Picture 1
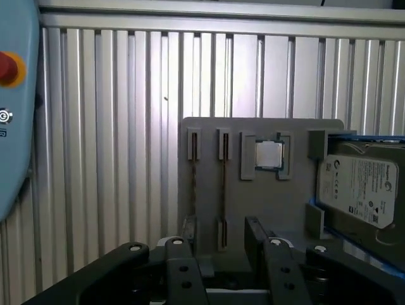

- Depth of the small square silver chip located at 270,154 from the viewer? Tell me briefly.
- Somewhere near 30.3 centimetres.
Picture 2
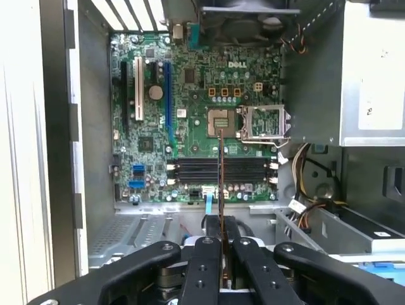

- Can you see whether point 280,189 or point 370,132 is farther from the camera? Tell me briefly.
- Farther: point 280,189
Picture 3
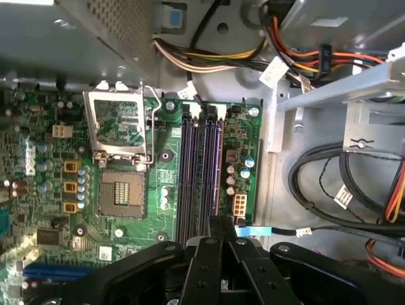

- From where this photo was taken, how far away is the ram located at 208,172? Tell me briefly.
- Estimated at 21.4 centimetres.
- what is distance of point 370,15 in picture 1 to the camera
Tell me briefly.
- Around 30.9 centimetres.
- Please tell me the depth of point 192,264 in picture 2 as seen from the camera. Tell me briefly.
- Roughly 9.4 centimetres from the viewpoint.
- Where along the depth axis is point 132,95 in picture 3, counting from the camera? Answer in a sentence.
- It's about 18.9 centimetres away.
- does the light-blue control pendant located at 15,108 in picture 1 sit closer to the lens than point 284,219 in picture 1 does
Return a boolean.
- true
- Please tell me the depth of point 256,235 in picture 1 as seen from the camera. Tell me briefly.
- Close to 12.6 centimetres.
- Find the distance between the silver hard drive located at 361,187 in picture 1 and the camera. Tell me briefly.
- About 23.6 centimetres from the camera.
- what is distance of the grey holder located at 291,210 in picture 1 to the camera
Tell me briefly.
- 31.9 centimetres.
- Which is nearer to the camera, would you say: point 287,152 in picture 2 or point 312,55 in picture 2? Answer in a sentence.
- Point 312,55 in picture 2 is closest.
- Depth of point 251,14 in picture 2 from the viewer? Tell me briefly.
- Close to 22.8 centimetres.
